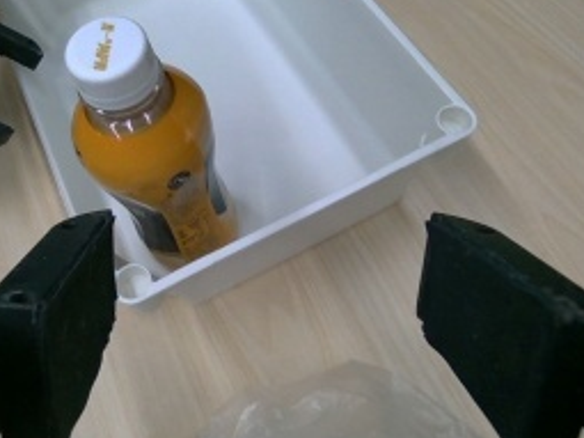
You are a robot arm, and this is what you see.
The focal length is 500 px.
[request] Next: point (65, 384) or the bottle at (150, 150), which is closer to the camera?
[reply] point (65, 384)
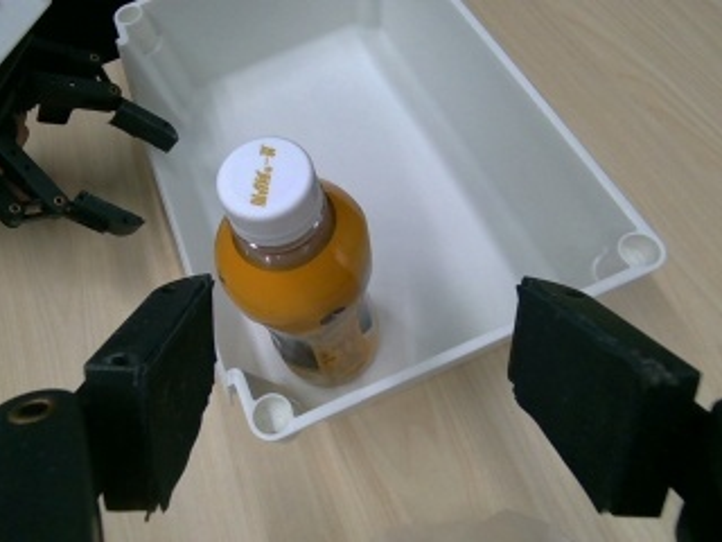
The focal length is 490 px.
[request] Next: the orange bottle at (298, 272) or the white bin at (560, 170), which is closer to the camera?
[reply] orange bottle
